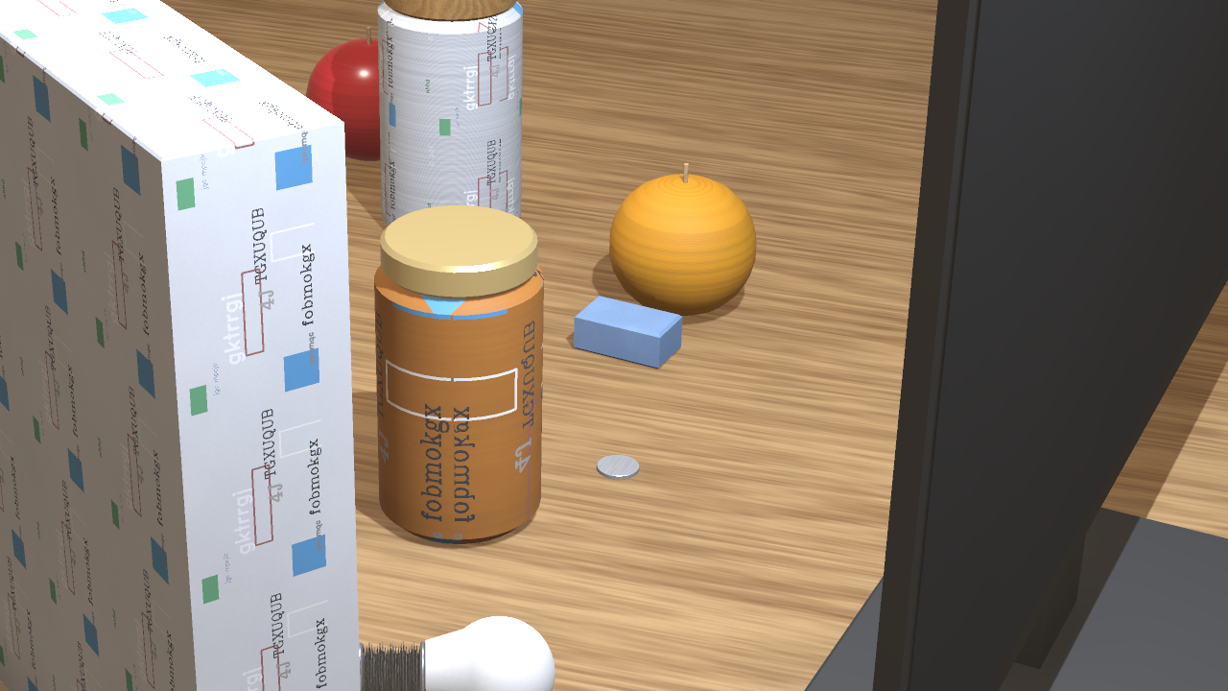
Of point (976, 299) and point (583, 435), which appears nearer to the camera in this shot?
point (976, 299)

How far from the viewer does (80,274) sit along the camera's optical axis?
0.715m

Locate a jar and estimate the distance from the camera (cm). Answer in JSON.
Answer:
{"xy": [459, 372], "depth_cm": 96.2}

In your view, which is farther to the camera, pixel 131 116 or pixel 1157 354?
pixel 1157 354

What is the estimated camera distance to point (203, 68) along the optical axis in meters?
0.700

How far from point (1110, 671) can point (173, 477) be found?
41.1cm

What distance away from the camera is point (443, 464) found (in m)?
0.983

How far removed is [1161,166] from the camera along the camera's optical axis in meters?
0.861

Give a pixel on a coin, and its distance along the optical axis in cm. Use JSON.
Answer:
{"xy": [618, 466], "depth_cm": 106.7}

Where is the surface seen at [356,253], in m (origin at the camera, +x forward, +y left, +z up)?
(1.273, 0.143, 0.051)

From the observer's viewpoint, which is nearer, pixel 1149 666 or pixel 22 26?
pixel 22 26

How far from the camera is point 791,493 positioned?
3.457 feet

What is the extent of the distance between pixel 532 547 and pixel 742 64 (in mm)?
631

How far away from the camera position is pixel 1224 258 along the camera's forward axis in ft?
3.513

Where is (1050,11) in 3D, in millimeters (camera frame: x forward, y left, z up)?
(643, -122, 93)

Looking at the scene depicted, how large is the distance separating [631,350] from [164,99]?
0.510m

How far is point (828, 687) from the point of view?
0.902 meters

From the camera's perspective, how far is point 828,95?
151.2cm

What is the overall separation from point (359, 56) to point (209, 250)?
71.4 cm
